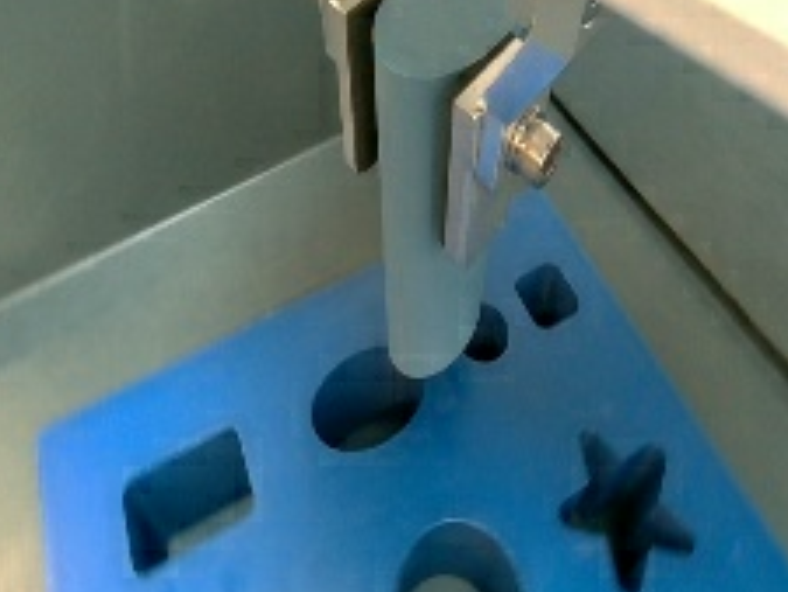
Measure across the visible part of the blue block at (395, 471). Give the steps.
Actual size ≈ 25.2 cm
Edge pixels: (40, 471), (723, 471)
Size in pixels = 723 - 40 = 683 px
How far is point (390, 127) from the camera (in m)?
0.127
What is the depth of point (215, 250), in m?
0.313
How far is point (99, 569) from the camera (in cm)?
18.4
